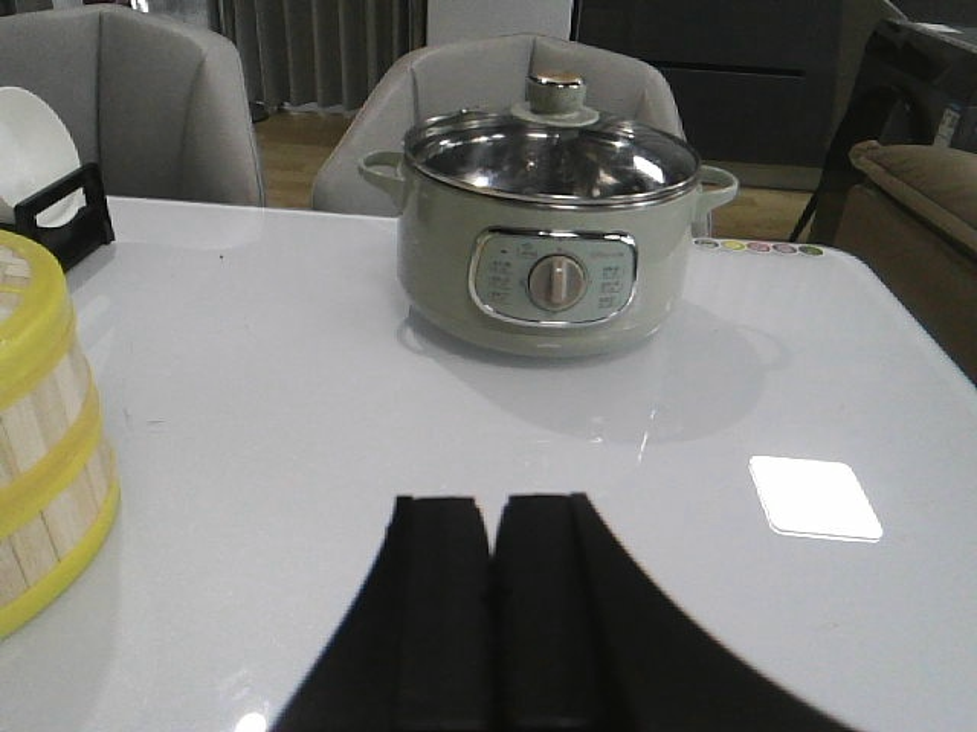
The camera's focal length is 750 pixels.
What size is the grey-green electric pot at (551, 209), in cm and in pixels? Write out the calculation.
Real size: about 24.5 cm
Edges: (404, 141), (673, 300)
Size in pixels = sqrt((673 - 404)^2 + (300 - 141)^2) = 312 px
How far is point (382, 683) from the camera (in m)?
0.07
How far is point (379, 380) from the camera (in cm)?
55.8
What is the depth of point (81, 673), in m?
0.34
